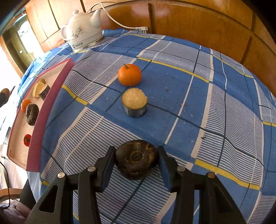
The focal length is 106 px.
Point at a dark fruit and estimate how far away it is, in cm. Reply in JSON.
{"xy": [136, 161], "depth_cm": 9.5}
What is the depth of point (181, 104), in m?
0.15
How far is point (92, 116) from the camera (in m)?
0.15
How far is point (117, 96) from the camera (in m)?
0.17
